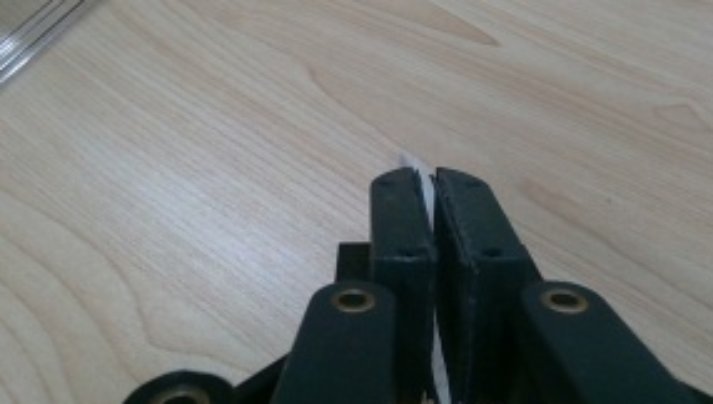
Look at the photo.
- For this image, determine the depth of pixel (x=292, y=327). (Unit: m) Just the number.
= 0.17
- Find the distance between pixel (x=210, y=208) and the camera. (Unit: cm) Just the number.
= 19
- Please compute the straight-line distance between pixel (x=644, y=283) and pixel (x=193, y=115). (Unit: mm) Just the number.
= 165
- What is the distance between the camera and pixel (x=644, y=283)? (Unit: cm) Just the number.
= 17
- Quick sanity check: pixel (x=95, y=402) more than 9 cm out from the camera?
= Yep.
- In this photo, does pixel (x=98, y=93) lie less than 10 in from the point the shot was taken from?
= Yep.
